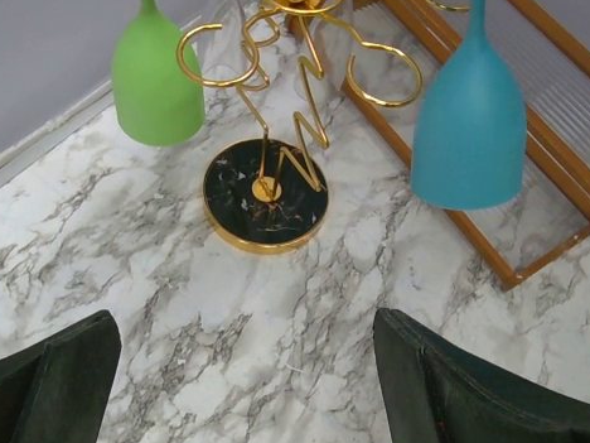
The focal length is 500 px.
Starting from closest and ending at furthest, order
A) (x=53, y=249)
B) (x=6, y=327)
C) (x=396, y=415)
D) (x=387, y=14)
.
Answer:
(x=396, y=415)
(x=6, y=327)
(x=53, y=249)
(x=387, y=14)

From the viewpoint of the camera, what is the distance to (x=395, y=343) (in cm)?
12.7

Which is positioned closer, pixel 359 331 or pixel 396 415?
pixel 396 415

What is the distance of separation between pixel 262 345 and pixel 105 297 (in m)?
0.18

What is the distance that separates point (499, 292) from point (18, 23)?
624mm

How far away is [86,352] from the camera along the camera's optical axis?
0.12m

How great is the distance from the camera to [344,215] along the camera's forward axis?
627 mm

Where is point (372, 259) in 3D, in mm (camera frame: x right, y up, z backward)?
(93, -46, -602)

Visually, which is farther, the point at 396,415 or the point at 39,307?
the point at 39,307

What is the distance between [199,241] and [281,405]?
209 millimetres

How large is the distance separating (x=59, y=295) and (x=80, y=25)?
1.052 feet

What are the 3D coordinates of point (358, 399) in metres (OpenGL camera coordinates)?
(0.068, -0.190, -0.518)

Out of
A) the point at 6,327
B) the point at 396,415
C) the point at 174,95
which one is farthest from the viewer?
the point at 6,327

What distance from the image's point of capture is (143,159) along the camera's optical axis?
621 millimetres

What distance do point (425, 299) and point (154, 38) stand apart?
15.94 inches

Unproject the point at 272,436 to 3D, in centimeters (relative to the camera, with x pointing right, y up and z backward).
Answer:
(-2.2, -21.8, -48.6)

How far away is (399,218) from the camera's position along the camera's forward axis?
25.08 inches

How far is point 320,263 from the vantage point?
589mm

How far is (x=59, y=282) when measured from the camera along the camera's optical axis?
52.8 centimetres

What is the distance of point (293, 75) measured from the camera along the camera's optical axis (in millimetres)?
729

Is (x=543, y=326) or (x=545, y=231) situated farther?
(x=545, y=231)

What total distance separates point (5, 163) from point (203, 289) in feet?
0.97

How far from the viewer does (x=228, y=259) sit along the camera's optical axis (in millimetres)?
573
